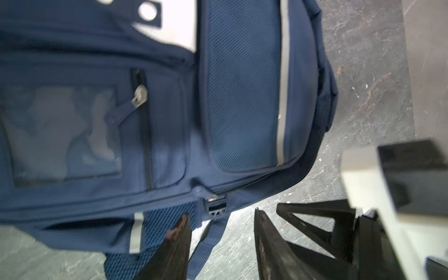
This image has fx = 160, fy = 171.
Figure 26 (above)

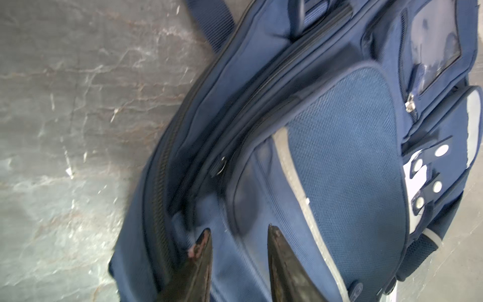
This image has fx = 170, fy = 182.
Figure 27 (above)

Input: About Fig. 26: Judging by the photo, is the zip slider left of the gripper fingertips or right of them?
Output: left
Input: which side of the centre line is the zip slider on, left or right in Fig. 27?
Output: right
